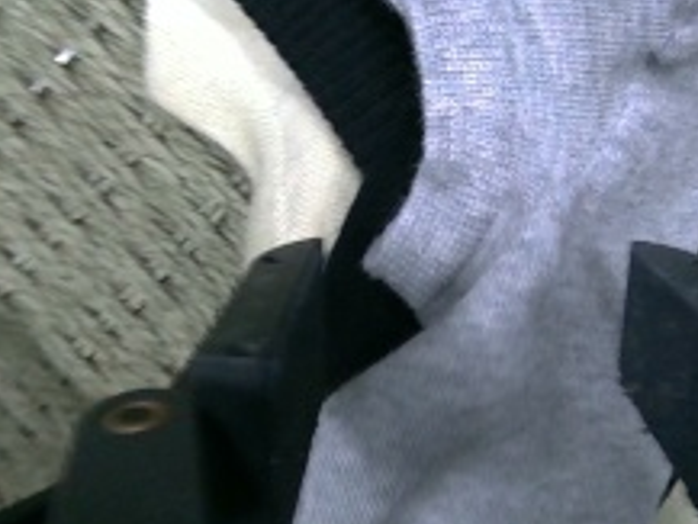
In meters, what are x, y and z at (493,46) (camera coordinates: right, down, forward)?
(0.020, -0.030, 0.094)

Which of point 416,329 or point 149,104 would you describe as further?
point 149,104

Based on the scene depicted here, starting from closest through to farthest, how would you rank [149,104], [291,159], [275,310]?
[275,310] → [291,159] → [149,104]

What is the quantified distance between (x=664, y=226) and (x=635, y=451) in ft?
0.113

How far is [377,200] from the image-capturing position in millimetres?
101

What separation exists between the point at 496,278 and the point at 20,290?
5.03 inches

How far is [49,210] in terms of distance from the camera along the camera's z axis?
17.1 cm

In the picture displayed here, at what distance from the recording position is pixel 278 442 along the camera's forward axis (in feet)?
0.239

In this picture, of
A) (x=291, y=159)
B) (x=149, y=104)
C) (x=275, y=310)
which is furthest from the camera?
(x=149, y=104)

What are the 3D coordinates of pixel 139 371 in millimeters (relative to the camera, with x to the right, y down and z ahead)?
(-49, 26, 172)

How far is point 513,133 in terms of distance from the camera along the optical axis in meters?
0.093

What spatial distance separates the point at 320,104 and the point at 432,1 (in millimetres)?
26

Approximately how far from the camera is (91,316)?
0.173 metres

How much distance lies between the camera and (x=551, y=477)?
102 millimetres

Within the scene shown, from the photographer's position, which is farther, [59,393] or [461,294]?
[59,393]

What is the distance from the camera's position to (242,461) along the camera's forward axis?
0.238ft

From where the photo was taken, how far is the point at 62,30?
0.542 feet

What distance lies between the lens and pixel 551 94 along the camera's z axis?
0.092 metres

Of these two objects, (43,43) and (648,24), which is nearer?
(648,24)

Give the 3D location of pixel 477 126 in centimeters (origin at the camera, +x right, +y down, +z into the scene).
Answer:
(1.9, -2.0, 10.3)

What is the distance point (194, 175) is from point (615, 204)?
0.326ft

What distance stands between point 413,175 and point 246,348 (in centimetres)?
4.2

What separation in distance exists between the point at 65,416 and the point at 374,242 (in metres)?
0.117
